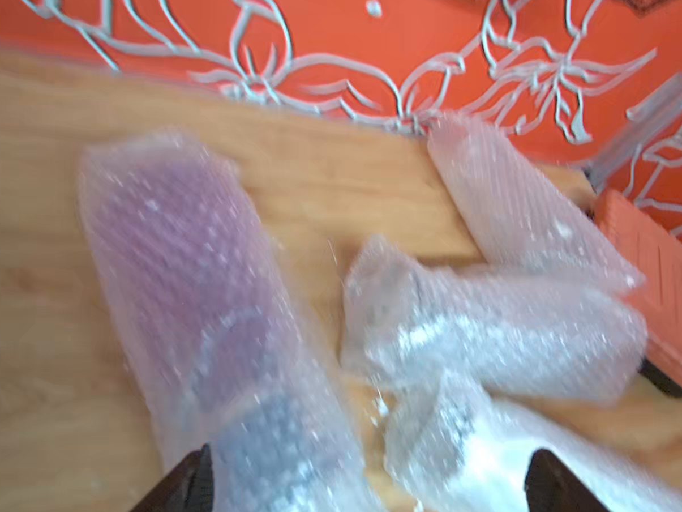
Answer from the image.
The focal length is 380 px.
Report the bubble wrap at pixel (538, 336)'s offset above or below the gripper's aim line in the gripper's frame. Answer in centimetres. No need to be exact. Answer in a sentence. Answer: The gripper should go 11 centimeters down.
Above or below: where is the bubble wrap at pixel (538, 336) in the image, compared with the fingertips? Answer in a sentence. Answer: The bubble wrap at pixel (538, 336) appears above the fingertips in the image.
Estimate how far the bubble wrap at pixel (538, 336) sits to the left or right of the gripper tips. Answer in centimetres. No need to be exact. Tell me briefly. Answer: Looks like 14 centimeters to the right.
